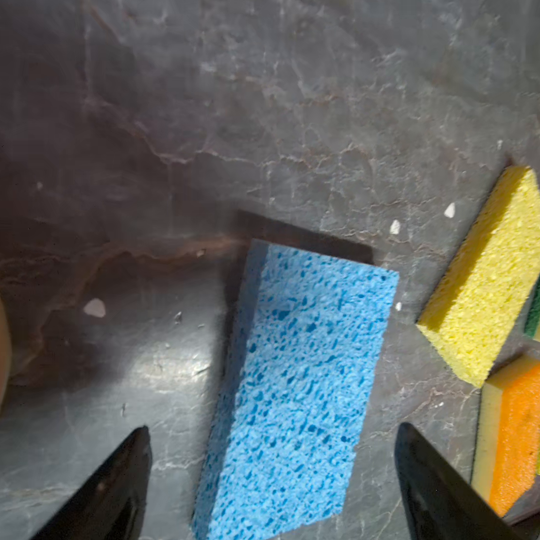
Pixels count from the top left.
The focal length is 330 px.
range to the pale yellow sponge at 482,292 from gripper tips (meters): 0.173
lateral and vertical TCP move to the blue sponge at 313,302 (meters; count left and up as positive): (-0.018, +0.013)
remaining fingertip advance to the blue sponge at 313,302 (meters): 0.050
